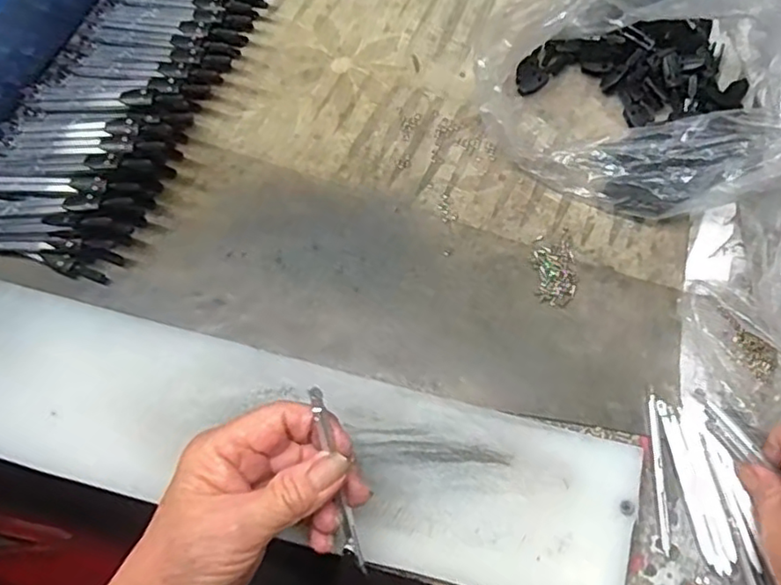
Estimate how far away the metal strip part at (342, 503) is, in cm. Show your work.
Endpoints: (314, 386), (357, 568)
Physical size ~ 8.7 cm
Size in the image = sqrt((357 - 314)**2 + (568 - 386)**2) = 187 px
Focal length ~ 630 px
Distance from the camera = focal length * physical size / size in the image = 630 * 8.7 / 187 = 29.3 cm
